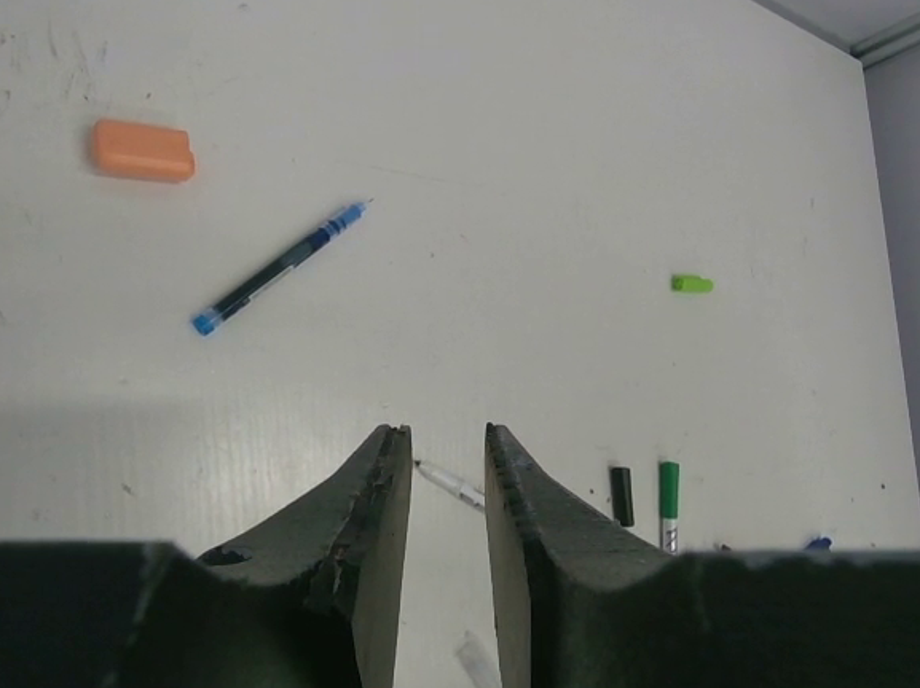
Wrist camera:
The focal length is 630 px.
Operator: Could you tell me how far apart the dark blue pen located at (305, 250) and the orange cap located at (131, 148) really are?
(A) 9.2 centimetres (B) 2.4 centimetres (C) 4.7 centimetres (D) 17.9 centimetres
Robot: A
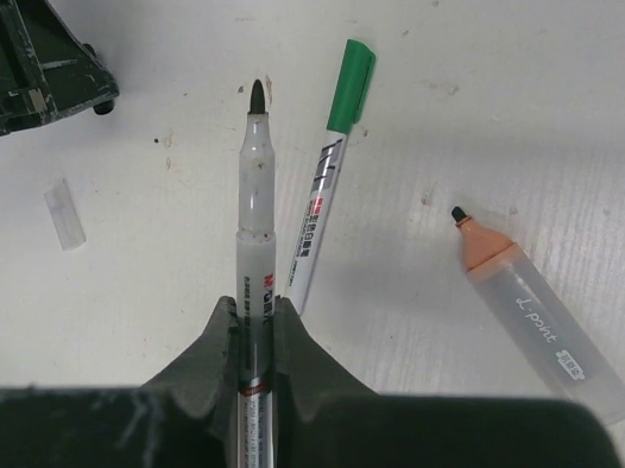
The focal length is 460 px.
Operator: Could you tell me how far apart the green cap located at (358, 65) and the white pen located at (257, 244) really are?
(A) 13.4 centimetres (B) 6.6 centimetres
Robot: A
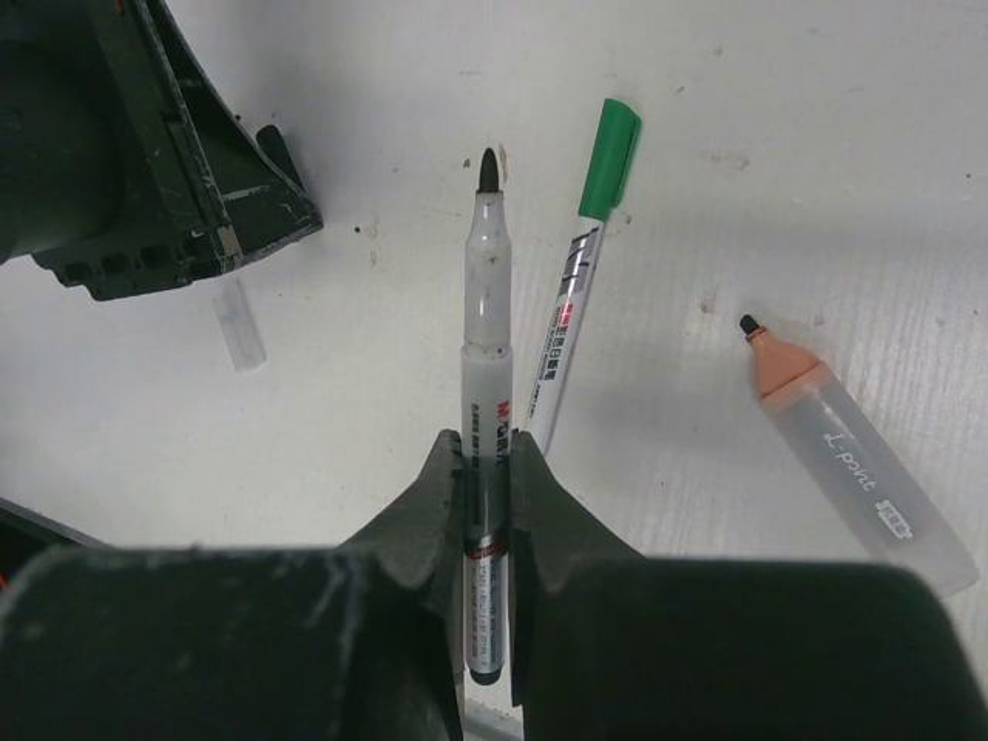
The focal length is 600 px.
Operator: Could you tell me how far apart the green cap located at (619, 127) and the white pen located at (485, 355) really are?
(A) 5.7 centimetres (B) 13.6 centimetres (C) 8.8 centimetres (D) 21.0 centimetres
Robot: B
